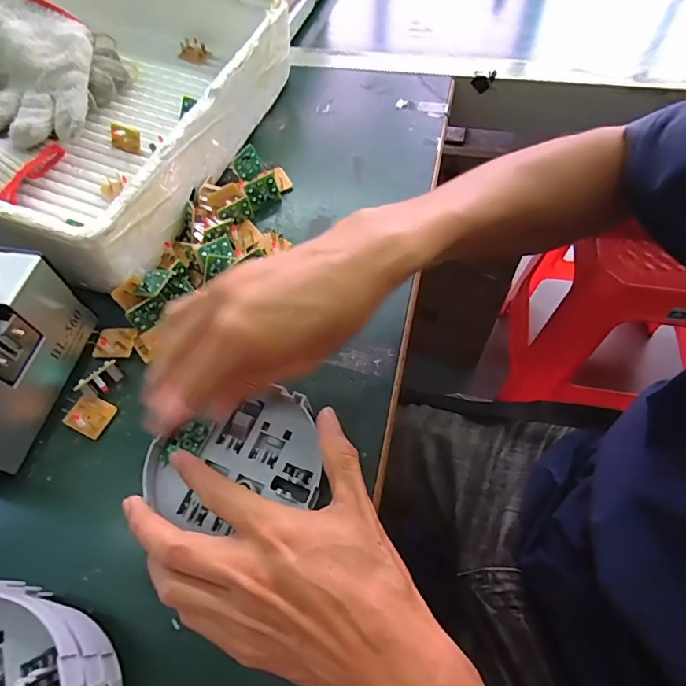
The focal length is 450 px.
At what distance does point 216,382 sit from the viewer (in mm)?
242

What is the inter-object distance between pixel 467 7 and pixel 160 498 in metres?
1.054

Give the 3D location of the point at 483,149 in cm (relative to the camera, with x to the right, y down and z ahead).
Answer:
(23.5, -32.3, 75.1)

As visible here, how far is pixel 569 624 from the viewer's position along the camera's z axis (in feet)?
1.198

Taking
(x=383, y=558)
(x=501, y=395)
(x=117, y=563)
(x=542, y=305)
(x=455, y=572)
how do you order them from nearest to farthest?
(x=383, y=558), (x=117, y=563), (x=455, y=572), (x=542, y=305), (x=501, y=395)

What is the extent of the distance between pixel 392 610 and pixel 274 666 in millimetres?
61

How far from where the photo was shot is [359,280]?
236 mm

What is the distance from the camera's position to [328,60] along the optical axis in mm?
521

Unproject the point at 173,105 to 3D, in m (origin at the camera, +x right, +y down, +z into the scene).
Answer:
(-0.167, -0.234, 0.442)

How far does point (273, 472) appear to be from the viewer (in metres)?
0.270

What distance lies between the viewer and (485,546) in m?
0.443

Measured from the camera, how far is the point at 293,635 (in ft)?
0.677

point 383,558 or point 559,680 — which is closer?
point 383,558

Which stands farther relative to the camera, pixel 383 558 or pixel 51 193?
pixel 51 193

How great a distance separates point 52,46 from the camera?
1.345 ft

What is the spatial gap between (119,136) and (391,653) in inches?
17.53

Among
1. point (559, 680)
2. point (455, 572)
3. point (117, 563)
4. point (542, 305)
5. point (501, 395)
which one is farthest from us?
point (501, 395)

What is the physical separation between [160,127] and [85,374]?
0.826ft

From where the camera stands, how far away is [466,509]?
469 mm

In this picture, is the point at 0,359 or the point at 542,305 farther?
the point at 542,305

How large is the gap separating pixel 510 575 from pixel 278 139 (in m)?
0.482

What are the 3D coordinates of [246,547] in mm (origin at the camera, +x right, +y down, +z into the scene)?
(-48, 102, 223)

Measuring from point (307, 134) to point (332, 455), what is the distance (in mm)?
356
